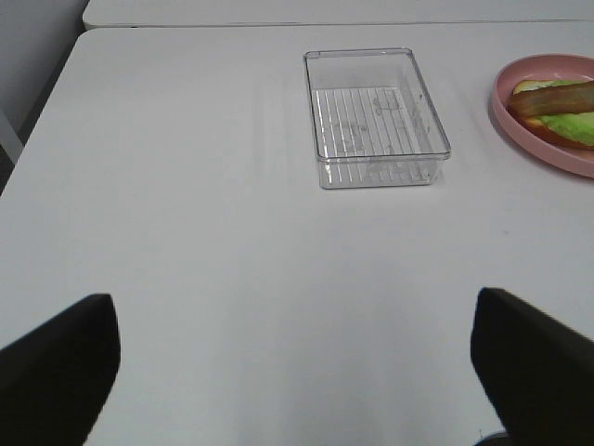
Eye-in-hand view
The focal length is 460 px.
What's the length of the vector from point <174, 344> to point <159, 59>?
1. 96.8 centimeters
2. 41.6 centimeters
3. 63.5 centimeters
2
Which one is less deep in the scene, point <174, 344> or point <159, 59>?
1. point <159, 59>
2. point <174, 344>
2
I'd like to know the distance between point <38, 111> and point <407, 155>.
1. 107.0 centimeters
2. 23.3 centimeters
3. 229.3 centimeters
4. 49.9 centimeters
4
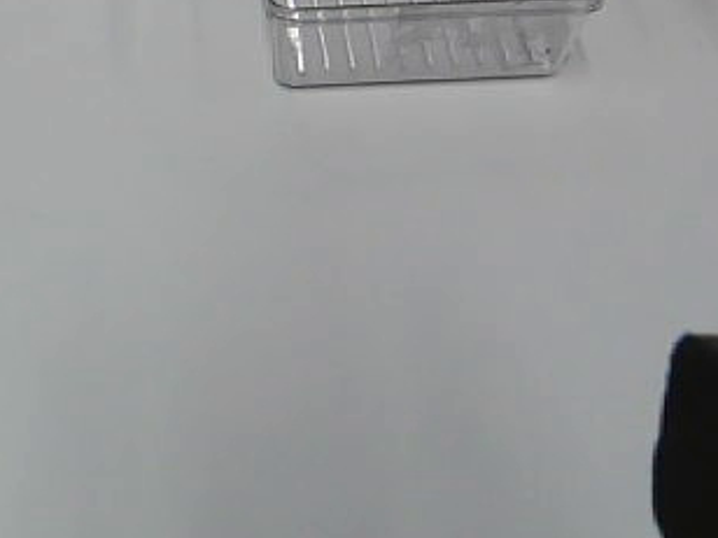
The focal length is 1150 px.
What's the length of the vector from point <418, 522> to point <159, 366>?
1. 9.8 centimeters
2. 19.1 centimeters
1
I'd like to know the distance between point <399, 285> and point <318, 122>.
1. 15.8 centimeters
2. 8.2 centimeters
2
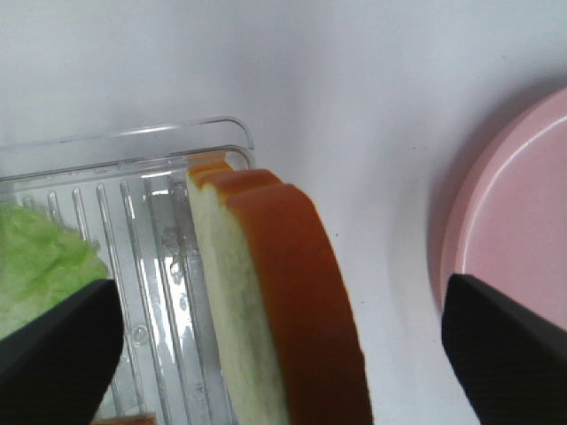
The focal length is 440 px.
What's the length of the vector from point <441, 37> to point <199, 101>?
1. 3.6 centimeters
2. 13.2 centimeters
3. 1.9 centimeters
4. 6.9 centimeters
2
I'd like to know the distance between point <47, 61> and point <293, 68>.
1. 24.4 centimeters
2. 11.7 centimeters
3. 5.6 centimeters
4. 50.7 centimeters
2
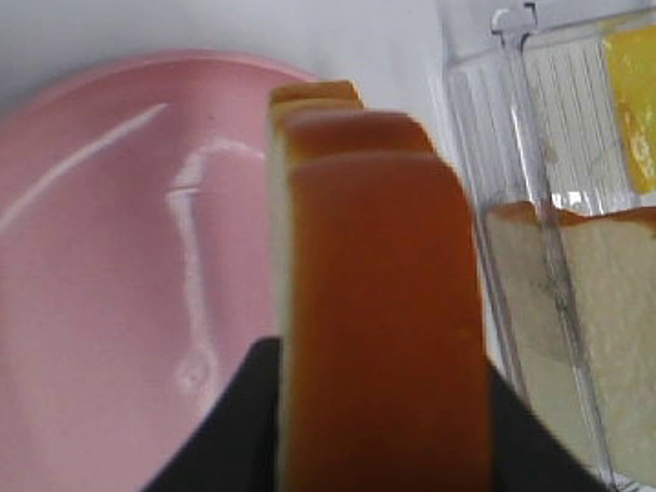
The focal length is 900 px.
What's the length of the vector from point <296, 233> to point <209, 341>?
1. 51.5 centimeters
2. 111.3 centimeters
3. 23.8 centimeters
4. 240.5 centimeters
3
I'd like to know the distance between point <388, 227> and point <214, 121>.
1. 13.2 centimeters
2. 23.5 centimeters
2
